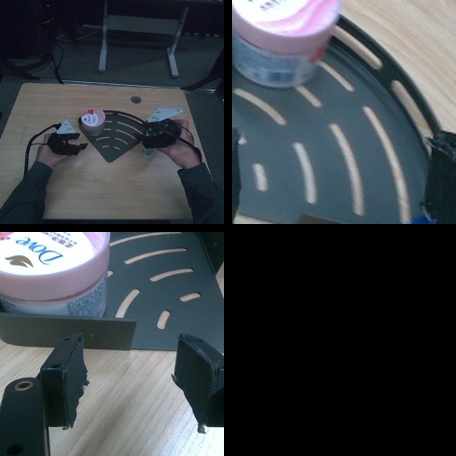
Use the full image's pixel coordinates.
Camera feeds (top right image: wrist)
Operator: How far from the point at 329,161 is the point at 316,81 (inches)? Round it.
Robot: 3 inches.
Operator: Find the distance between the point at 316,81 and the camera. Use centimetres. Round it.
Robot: 35 centimetres.
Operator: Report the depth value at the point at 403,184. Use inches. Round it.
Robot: 12 inches.
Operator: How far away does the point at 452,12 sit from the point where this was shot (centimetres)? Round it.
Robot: 46 centimetres.
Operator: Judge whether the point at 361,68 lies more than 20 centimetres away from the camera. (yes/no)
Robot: Yes.
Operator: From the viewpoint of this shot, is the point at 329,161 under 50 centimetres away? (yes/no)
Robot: Yes.
